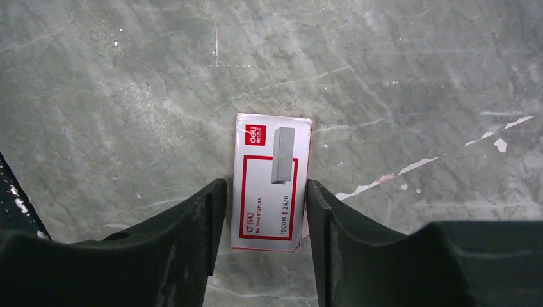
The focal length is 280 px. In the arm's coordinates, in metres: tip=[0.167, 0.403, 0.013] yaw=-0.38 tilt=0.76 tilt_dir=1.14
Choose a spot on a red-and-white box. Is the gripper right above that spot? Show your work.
Red-and-white box: pixel (272, 137)
Where the gripper would land: (265, 187)
Gap right in the picture ≈ 0.003 m
Gap up in the picture ≈ 0.027 m
Picture right, in the arm's axes = (cos(yaw), sin(yaw)) = (cos(-0.38), sin(-0.38)) = (0.929, -0.371)
Picture up, in the arm's axes = (-sin(yaw), cos(yaw)) = (0.371, 0.929)
Move = gap right × picture right + gap up × picture up = 0.003 × (0.929, -0.371) + 0.027 × (0.371, 0.929) = (0.013, 0.024) m
Goal = tip + move = (0.167, 0.403) + (0.013, 0.024) = (0.180, 0.427) m
Distance to move = √(0.013² + 0.024²) = 0.027 m
Lined up (within 0.02 m)? 0.027 ≥ 0.02, so no
